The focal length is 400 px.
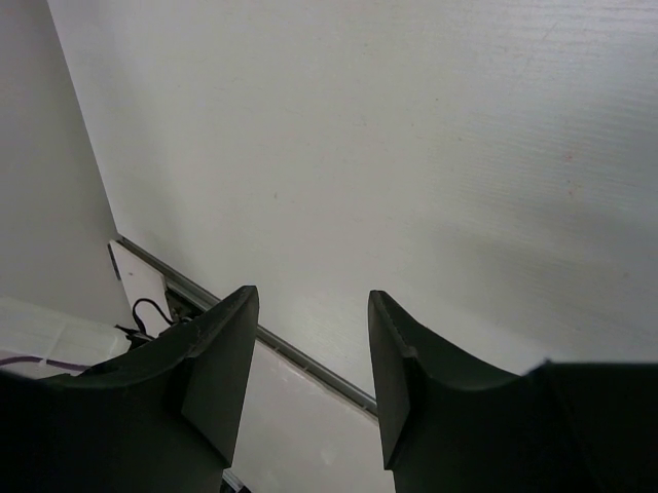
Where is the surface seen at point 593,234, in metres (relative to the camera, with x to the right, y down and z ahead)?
(0.156, -0.011, 0.235)

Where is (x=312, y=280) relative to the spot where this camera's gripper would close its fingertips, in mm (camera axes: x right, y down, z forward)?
(-12, 14, 282)

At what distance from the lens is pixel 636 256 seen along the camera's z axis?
22.5cm

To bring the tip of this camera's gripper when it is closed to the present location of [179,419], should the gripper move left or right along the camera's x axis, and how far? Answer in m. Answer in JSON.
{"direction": "left", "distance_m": 0.021}

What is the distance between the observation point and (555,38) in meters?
0.209

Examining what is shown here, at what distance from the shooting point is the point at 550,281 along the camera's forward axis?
26.3cm

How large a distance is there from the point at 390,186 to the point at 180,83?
28.0cm

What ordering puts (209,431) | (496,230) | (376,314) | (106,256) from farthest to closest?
(106,256) → (496,230) → (376,314) → (209,431)

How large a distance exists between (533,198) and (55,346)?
21.61 inches

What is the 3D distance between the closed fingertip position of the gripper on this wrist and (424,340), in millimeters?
62

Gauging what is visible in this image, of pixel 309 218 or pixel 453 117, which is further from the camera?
pixel 309 218

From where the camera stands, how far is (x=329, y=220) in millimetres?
375

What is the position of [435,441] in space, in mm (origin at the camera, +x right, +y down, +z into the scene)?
(16, 29, 61)

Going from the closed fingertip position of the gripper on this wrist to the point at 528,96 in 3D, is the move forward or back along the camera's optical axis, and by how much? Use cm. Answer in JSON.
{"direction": "forward", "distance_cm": 7.8}

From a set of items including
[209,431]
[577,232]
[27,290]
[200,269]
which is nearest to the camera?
[209,431]

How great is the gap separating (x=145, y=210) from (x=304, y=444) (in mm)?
443

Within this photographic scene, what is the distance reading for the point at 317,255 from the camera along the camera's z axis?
1.341 ft

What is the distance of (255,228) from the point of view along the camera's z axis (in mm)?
461

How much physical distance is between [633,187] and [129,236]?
2.464 ft

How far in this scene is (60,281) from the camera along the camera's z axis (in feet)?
2.513

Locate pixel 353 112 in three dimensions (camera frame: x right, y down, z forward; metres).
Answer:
(0.018, -0.108, 0.309)

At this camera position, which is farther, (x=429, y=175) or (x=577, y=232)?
(x=429, y=175)

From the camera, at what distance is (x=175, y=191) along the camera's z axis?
0.551m

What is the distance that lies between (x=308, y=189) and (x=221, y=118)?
5.14 inches

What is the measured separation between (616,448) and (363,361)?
413mm

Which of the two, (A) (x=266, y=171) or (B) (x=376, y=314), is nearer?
(B) (x=376, y=314)

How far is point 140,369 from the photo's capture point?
7.4 cm
